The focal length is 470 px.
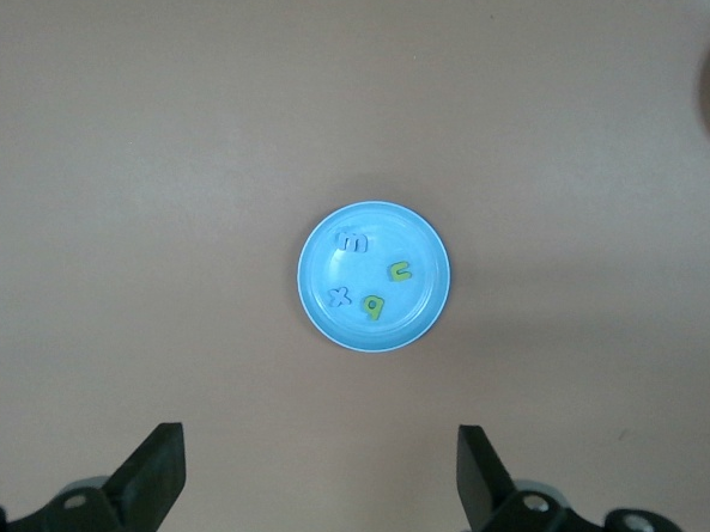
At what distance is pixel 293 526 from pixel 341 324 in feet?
1.02

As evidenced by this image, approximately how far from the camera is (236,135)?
24.19 inches

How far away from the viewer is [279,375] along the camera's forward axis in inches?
25.38

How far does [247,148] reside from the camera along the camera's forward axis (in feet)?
2.02

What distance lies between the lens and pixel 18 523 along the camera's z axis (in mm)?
103

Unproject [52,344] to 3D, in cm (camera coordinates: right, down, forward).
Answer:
(-42.5, 11.1, 63.8)

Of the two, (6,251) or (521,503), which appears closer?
(521,503)

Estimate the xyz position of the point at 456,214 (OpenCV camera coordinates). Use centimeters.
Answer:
(13.6, -6.9, 62.7)

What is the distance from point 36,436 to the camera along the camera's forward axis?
64.9cm

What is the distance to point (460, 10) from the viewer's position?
0.60 meters

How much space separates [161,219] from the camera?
0.62 m

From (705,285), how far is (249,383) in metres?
0.65

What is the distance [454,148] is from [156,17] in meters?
0.42

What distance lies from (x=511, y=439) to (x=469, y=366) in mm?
125

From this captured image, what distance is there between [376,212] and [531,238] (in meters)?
0.21

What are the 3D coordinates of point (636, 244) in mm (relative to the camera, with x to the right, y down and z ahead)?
(383, -29, 632)

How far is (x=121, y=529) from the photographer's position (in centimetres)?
9.0

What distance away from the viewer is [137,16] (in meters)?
0.60

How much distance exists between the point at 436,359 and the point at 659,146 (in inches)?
16.18

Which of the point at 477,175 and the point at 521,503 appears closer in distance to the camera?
the point at 521,503
